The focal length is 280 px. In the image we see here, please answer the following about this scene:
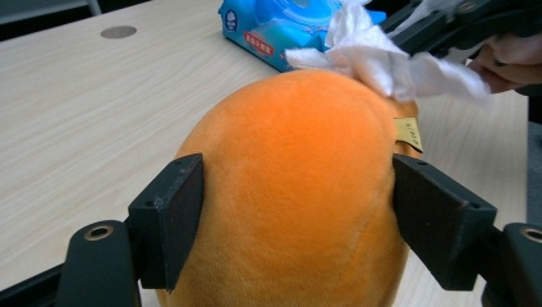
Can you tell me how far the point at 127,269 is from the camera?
0.05m

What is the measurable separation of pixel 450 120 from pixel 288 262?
28.3 centimetres

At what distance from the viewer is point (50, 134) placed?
0.810ft

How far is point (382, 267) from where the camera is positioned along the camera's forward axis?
0.278 ft

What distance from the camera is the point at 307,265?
0.252 ft

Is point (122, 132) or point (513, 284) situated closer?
point (513, 284)

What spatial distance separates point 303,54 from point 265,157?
0.240 feet

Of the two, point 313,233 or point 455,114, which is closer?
point 313,233

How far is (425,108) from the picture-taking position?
0.30 metres

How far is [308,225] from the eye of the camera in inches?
3.07

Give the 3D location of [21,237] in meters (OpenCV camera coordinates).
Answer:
(-0.161, 0.054, 0.178)

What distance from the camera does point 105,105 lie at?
0.28m

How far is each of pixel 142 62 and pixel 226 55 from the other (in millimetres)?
106

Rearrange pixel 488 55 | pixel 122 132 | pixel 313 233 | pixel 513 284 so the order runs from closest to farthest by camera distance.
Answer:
1. pixel 513 284
2. pixel 313 233
3. pixel 488 55
4. pixel 122 132

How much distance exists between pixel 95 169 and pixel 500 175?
33.5 cm

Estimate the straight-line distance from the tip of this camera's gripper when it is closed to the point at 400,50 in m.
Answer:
0.07

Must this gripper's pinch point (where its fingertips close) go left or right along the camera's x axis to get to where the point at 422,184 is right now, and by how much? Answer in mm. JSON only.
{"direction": "right", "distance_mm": 34}

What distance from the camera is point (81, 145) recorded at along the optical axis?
23.9cm

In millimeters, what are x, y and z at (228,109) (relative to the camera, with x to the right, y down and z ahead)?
(-15, -16, 100)

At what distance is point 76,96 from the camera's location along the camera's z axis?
0.29m

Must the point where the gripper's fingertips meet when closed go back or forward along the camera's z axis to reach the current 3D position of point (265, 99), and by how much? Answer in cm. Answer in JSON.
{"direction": "back", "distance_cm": 1.9}

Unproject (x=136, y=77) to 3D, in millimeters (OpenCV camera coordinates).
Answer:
(-156, -88, 320)

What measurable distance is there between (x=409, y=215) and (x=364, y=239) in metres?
0.02

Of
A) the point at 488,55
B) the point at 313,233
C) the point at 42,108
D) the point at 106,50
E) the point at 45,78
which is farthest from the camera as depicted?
the point at 106,50

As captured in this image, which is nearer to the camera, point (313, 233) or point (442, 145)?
point (313, 233)

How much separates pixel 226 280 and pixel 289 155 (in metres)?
0.04

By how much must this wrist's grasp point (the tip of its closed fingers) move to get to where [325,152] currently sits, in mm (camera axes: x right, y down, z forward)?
(7, -8, -30)
